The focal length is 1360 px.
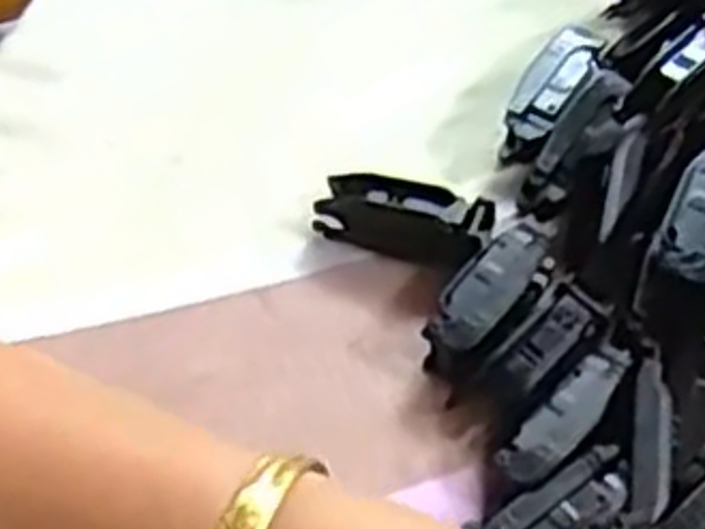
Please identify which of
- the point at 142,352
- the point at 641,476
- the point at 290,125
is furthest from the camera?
the point at 290,125

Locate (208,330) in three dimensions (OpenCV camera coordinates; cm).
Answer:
(-3.8, 1.8, 36.4)

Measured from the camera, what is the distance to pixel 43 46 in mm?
431

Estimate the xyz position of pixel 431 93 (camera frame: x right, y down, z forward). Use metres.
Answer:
(0.024, -0.052, 0.413)

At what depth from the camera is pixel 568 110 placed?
1.288ft

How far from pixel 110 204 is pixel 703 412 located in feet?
0.578

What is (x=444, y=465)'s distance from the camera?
337 millimetres

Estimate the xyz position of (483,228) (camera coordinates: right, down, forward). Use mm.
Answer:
(36, -10, 370)

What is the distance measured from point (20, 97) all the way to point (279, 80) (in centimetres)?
8.0

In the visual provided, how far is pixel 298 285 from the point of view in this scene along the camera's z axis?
0.372 metres

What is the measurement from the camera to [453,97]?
0.414 m

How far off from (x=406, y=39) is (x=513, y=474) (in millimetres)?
159

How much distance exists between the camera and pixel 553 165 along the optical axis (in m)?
0.380

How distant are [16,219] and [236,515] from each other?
0.178m

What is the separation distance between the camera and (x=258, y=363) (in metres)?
0.354

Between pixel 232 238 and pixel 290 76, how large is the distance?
0.066m

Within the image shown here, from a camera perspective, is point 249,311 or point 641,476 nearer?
point 641,476

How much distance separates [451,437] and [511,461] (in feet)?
0.066

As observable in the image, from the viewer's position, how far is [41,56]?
0.427m

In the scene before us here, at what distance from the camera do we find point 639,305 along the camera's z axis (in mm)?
352

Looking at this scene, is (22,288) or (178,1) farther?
(178,1)

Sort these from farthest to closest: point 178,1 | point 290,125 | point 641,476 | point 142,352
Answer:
point 178,1
point 290,125
point 142,352
point 641,476

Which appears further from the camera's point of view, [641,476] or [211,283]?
[211,283]
